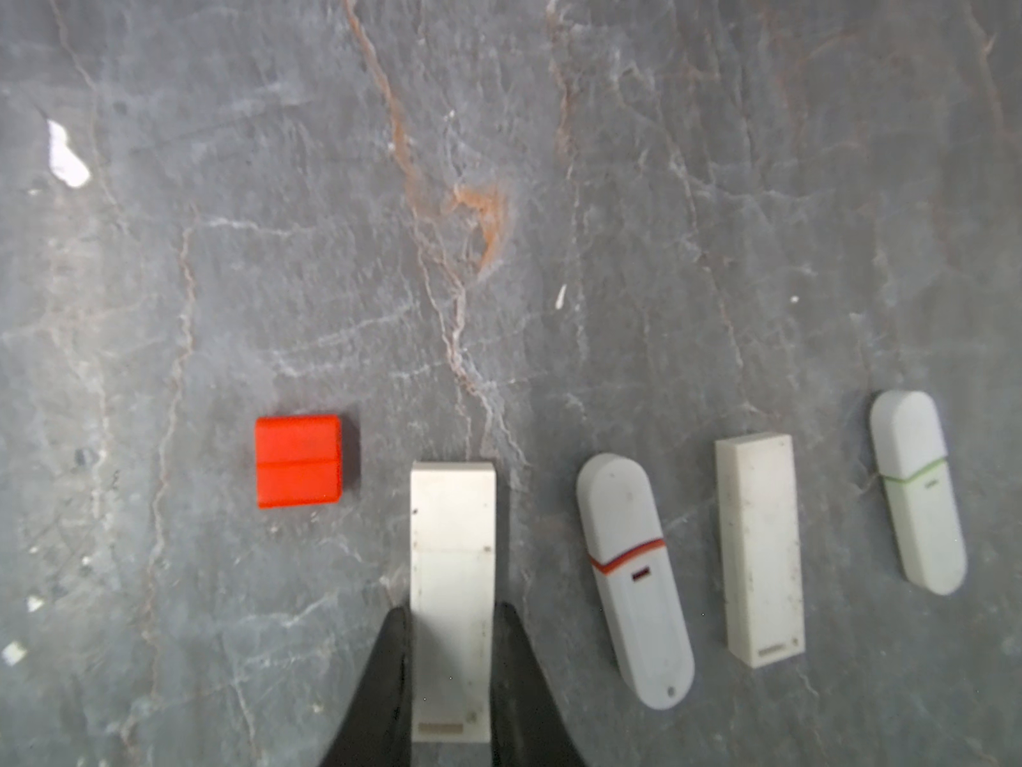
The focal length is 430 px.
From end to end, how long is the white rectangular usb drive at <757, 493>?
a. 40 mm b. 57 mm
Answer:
b. 57 mm
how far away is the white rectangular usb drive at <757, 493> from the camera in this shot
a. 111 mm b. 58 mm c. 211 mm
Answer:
a. 111 mm
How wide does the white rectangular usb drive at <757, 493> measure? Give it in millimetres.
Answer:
20 mm
